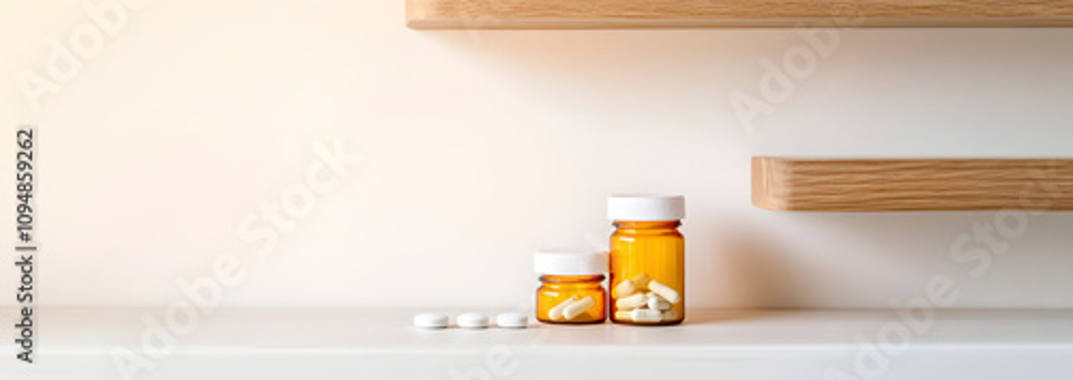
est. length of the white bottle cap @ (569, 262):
0.05 meters.
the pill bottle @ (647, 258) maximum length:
0.09 meters.
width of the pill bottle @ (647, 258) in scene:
0.05 meters.
